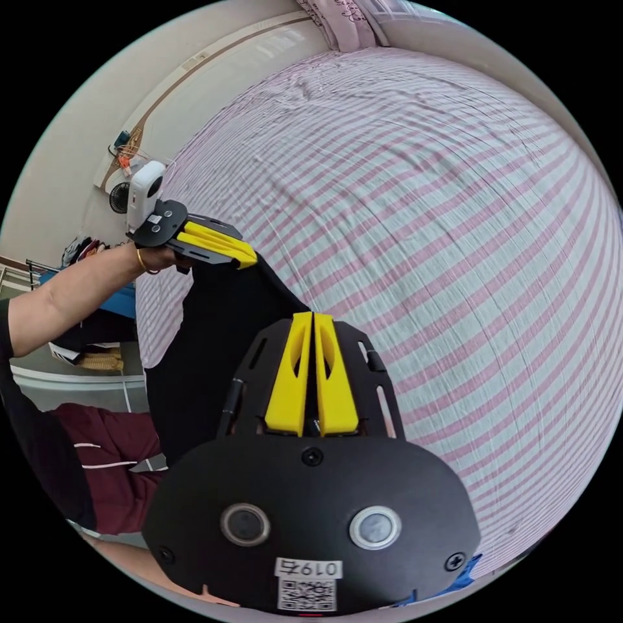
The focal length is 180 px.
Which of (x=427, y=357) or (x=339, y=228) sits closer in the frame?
(x=427, y=357)

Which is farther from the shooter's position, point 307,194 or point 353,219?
point 307,194

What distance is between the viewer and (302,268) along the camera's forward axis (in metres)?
0.24

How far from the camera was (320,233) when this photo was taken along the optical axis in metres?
0.24

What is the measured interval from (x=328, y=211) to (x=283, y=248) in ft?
0.29

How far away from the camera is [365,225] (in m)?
0.22

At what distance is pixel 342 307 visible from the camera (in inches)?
8.88

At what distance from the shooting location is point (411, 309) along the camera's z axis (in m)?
0.19

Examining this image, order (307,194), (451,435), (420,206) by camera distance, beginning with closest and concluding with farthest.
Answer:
(451,435), (420,206), (307,194)

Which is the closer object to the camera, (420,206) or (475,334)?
(475,334)

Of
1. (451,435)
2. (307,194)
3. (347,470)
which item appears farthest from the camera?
(307,194)

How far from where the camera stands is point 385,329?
0.20 m

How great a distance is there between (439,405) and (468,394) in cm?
4.4

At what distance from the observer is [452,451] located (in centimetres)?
15.3

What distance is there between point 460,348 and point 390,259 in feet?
0.46

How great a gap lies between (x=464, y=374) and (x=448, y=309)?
0.09 m

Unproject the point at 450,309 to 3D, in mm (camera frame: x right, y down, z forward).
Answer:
(154, -7, 172)

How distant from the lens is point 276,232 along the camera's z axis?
0.27 meters

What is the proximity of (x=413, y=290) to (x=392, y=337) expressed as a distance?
0.195 feet

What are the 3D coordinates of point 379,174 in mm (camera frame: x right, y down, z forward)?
(100, -219, 219)

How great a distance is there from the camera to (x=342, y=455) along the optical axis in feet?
0.15

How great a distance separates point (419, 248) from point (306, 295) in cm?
15.6

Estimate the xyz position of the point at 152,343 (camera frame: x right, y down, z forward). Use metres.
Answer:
(-0.623, 0.106, 0.529)
